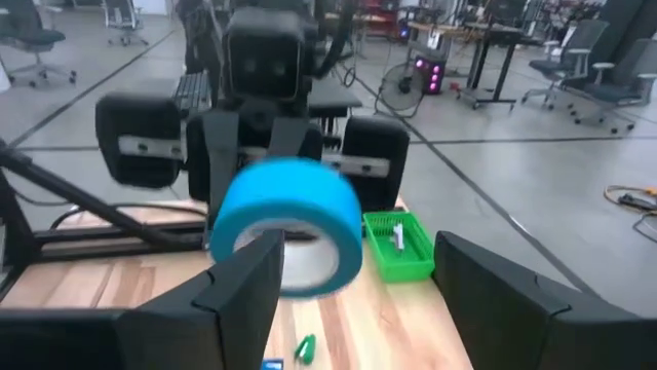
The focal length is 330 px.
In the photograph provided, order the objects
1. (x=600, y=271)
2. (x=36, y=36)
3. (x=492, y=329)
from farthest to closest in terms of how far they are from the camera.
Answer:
1. (x=36, y=36)
2. (x=600, y=271)
3. (x=492, y=329)

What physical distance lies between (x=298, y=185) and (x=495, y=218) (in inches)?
99.67

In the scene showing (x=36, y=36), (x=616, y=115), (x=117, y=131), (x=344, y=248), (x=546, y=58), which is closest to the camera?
(x=344, y=248)

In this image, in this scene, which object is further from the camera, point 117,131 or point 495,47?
point 495,47

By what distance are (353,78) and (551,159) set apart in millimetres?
2815

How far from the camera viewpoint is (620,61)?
14.276 feet

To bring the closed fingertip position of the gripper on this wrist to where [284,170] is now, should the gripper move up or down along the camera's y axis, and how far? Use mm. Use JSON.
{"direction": "up", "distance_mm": 25}

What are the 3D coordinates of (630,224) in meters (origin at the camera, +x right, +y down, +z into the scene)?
(2.176, 0.274, 2.383)

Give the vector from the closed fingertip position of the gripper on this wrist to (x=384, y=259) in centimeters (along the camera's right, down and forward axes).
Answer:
(9.0, 11.4, 49.7)

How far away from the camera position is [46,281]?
0.561 metres

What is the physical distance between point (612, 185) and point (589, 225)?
33.85 inches

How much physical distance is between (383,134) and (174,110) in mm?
130

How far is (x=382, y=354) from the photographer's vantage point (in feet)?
1.632

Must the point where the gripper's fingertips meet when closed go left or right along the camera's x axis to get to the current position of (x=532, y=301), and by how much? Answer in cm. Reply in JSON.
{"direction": "right", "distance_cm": 2.8}

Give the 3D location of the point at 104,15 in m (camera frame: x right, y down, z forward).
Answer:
(-3.746, -2.839, 5.503)

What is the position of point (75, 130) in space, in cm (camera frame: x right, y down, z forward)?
(-232.5, -51.8, 302.9)

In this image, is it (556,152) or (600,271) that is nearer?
(600,271)

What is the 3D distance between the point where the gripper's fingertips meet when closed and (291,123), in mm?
106

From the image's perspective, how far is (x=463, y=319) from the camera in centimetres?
8.7

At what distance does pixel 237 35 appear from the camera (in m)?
0.197

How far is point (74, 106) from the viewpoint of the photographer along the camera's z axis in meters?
3.508

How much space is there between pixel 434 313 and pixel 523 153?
3.333 metres

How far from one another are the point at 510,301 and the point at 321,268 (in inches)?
3.32

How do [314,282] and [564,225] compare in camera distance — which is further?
[564,225]

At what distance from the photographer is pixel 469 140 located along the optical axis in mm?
3557

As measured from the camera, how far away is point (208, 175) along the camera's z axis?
201 millimetres

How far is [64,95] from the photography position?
373.4 centimetres
